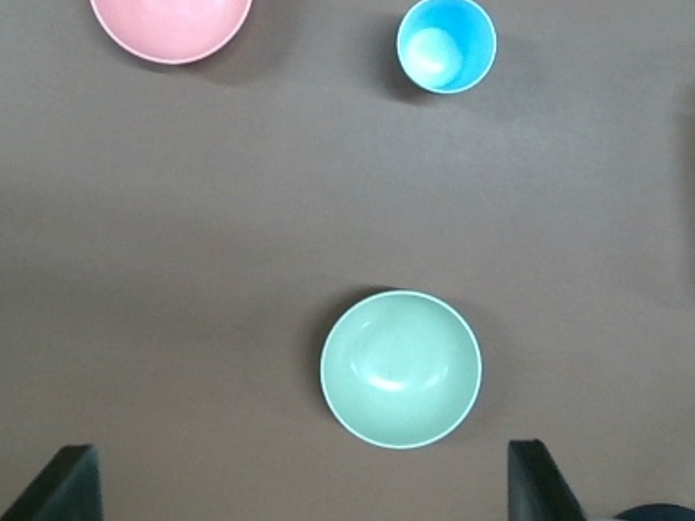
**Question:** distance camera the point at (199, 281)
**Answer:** About 629mm from the camera.

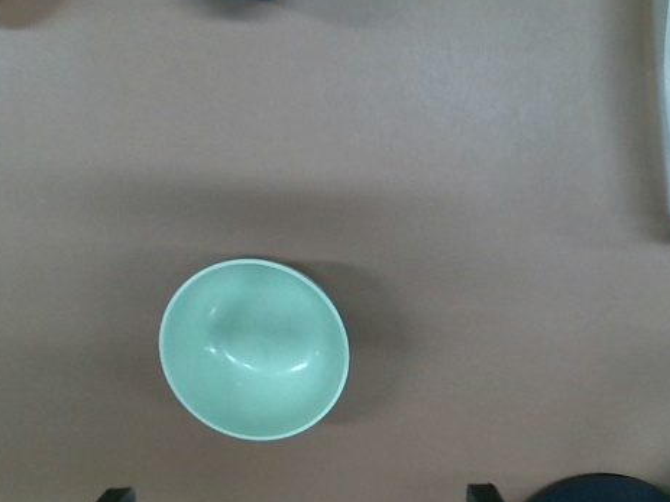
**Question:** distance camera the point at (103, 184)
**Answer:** About 429mm from the camera.

